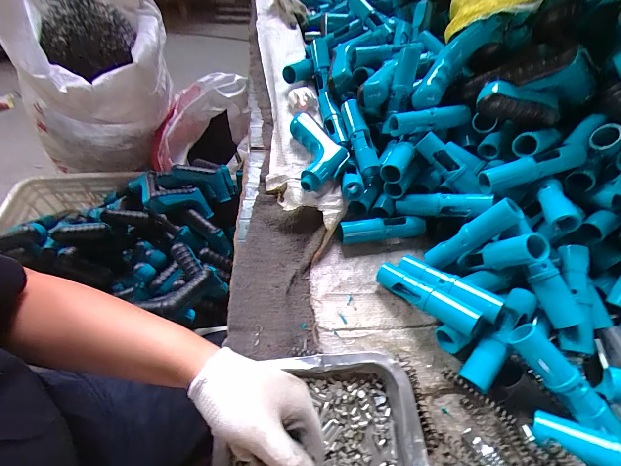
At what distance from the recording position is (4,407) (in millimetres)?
217

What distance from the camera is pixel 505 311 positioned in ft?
1.149

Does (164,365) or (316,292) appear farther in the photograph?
(316,292)

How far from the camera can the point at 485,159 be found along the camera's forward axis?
1.429 feet

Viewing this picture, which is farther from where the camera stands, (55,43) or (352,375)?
(55,43)

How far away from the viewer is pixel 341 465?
0.288 metres

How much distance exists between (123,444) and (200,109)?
2.802 ft

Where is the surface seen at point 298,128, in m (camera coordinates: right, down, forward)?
(-0.018, -0.156, 0.470)

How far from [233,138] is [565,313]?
1026 millimetres

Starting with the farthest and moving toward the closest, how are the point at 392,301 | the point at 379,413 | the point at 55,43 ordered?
the point at 55,43, the point at 392,301, the point at 379,413

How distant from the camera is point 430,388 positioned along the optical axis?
340 millimetres

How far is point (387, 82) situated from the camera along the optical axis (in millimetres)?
469

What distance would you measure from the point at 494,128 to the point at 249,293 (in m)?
0.392

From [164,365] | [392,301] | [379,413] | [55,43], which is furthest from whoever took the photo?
[55,43]

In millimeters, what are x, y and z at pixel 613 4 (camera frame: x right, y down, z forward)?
(388, -293, 402)

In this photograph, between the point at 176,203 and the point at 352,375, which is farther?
the point at 176,203

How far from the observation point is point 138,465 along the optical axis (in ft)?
1.360

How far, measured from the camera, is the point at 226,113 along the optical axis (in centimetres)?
99.6

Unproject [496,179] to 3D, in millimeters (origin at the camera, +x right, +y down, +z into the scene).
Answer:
(230, -66, 387)

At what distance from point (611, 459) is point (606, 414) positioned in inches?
1.93

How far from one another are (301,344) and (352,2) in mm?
644

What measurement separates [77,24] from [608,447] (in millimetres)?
1400

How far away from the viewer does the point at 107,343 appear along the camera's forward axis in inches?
10.86
